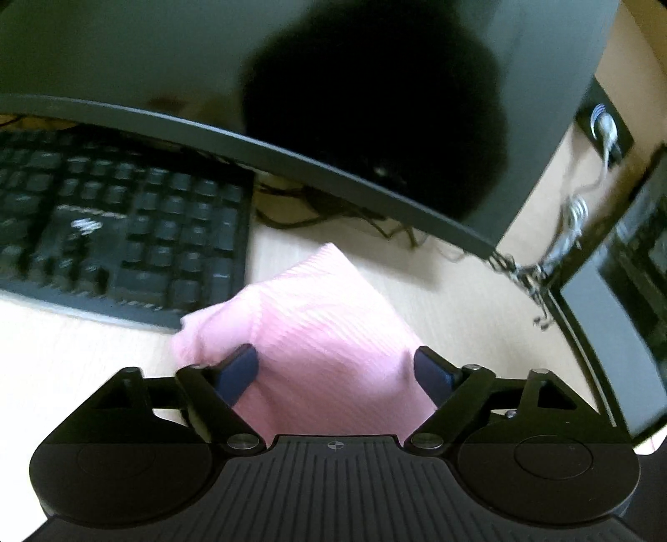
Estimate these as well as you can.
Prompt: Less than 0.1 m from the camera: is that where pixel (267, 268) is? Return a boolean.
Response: False

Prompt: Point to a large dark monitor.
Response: (292, 84)

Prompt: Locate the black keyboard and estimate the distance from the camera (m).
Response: (117, 234), 0.17 m

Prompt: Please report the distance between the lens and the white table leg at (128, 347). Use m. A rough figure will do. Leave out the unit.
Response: Can't see any white table leg.

